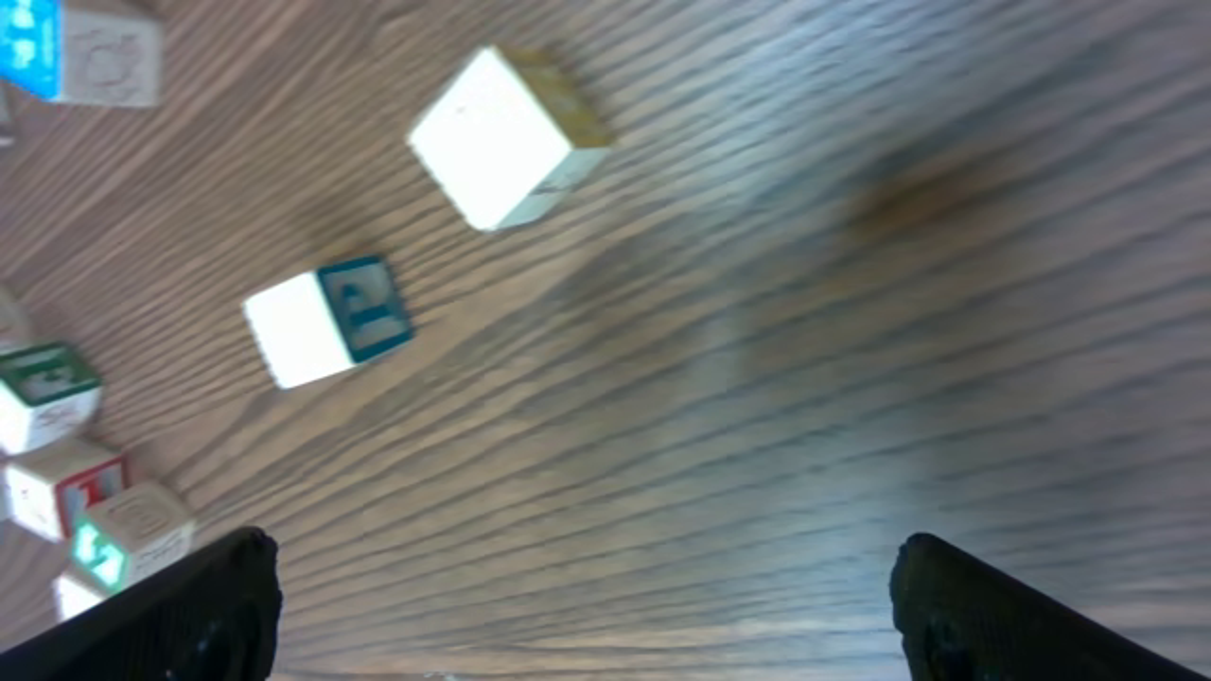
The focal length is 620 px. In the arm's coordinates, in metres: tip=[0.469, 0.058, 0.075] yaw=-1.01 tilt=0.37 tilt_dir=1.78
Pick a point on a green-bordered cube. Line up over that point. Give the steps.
Green-bordered cube: pixel (48, 379)
Where the gripper would land: (701, 386)
Offset right in the picture ≈ -0.272 m
Offset up in the picture ≈ -0.033 m
Picture right, in the arm's axes = (cos(yaw), sin(yaw)) = (cos(-1.01), sin(-1.01)) = (0.532, -0.847)
Picture up, in the arm's axes = (-sin(yaw), cos(yaw)) = (0.847, 0.532)
Move = offset right × picture right + offset up × picture up = -0.272 × (0.532, -0.847) + (-0.033) × (0.847, 0.532) = (-0.173, 0.213) m
Goal = tip + move = (0.469, 0.058) + (-0.173, 0.213) = (0.296, 0.271) m
Distance to move = √((-0.173)² + 0.213²) = 0.274 m
Already lined up (within 0.02 m)? 0.274 ≥ 0.02, so no
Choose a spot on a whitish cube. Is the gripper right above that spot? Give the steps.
Whitish cube: pixel (330, 318)
Where the gripper would land: (701, 386)
Offset right in the picture ≈ -0.097 m
Offset up in the picture ≈ 0.016 m
Picture right, in the arm's axes = (cos(yaw), sin(yaw)) = (cos(-1.01), sin(-1.01)) = (0.532, -0.847)
Picture up, in the arm's axes = (-sin(yaw), cos(yaw)) = (0.847, 0.532)
Move = offset right × picture right + offset up × picture up = -0.097 × (0.532, -0.847) + 0.016 × (0.847, 0.532) = (-0.038, 0.091) m
Goal = tip + move = (0.469, 0.058) + (-0.038, 0.091) = (0.431, 0.149) m
Distance to move = √((-0.038)² + 0.091²) = 0.099 m
Lined up (within 0.02 m)? 0.099 ≥ 0.02, so no
